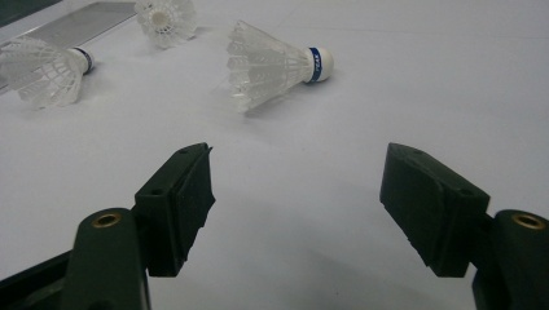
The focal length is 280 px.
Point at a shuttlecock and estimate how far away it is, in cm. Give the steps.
Pixel: (43, 69)
Opposite edges: (36, 106), (50, 44)
Size in pixels = √((50 - 36)² + (106 - 44)²) = 64 px
Physical size ≈ 6.0 cm
Depth = focal length × physical size / size in pixels = 280 × 6.0 / 64 = 26.2 cm
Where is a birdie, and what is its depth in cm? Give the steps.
Pixel: (166, 16)
Opposite edges: (140, 24), (196, 24)
Size in pixels = 196 - 140 = 56 px
Physical size ≈ 5.9 cm
Depth = focal length × physical size / size in pixels = 280 × 5.9 / 56 = 29.5 cm
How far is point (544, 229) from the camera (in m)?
0.061
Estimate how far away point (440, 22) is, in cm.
27.2
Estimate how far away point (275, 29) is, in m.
0.312
